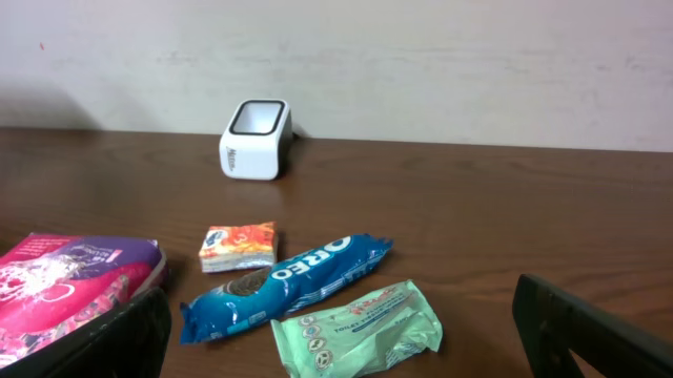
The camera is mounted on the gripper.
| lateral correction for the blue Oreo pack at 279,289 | left |
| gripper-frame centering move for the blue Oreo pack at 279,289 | 4.6 cm to the left and 12.2 cm down |
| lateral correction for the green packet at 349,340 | right |
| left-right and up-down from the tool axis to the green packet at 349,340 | 1.1 cm to the right and 12.3 cm down |
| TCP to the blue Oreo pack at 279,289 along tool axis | 14.9 cm |
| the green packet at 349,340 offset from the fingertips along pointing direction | 9.8 cm |
